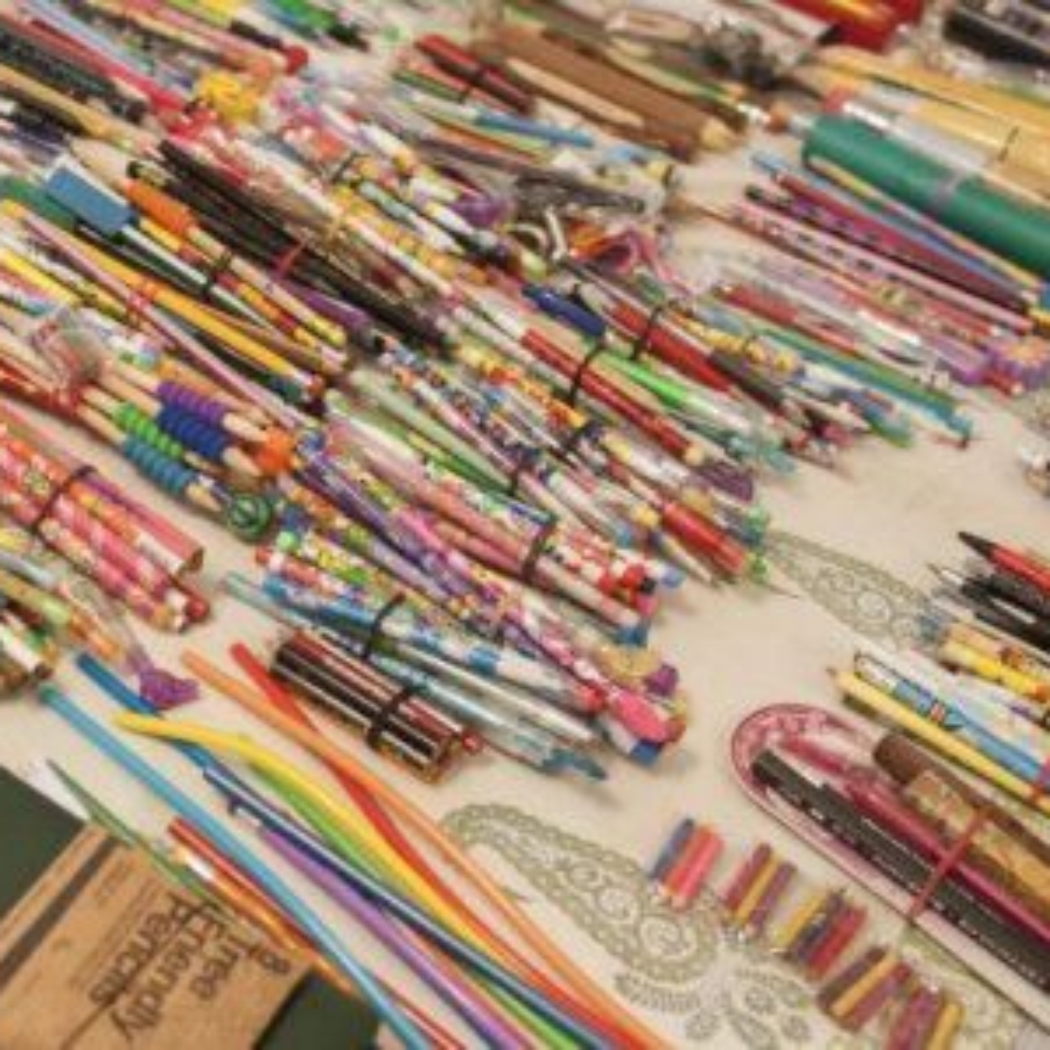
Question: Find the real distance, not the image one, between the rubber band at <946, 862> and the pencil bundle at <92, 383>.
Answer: 367 mm

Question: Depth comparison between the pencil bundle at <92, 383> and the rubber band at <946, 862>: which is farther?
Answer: the pencil bundle

